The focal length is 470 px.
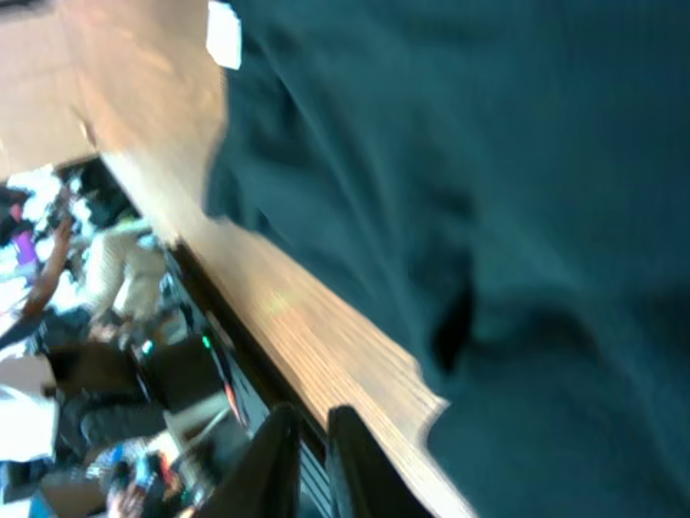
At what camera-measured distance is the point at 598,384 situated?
0.473 ft

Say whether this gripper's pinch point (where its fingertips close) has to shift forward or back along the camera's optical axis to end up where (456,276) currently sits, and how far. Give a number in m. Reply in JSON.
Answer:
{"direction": "forward", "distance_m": 0.063}

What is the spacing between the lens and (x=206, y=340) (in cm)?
41.3

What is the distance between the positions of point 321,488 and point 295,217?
0.219 m

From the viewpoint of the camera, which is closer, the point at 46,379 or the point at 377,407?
the point at 377,407

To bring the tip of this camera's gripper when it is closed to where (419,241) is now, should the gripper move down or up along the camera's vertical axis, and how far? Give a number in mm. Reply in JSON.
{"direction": "up", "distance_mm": 41}

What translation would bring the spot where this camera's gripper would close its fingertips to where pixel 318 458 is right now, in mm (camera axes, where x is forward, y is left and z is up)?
(245, 13, -111)

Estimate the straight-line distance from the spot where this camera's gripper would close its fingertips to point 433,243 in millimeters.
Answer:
83

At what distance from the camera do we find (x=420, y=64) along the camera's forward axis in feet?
0.496

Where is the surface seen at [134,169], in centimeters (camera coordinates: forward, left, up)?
(58.3, 27.2, 11.6)

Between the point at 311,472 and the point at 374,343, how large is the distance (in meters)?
0.154

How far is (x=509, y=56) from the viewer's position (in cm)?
12.8

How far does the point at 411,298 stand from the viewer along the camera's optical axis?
16.2 centimetres

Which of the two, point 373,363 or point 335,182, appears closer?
point 335,182

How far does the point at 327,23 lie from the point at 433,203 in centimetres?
8.8

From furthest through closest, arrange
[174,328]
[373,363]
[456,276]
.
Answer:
[174,328] > [373,363] > [456,276]

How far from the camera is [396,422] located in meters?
0.261

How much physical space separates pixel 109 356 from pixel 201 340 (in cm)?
7.9

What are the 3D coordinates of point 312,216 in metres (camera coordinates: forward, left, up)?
(0.214, 0.015, 0.019)

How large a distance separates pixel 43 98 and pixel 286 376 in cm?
62.8

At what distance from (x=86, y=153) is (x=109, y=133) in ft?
0.559

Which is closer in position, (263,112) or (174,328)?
(263,112)

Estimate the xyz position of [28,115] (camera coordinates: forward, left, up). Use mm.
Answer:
(686, 493, 223)

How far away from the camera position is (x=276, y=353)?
378 mm

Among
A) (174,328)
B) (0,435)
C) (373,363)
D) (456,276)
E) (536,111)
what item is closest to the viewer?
(536,111)

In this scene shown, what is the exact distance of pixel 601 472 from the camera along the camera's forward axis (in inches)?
5.96

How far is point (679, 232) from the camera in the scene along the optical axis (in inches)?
4.57
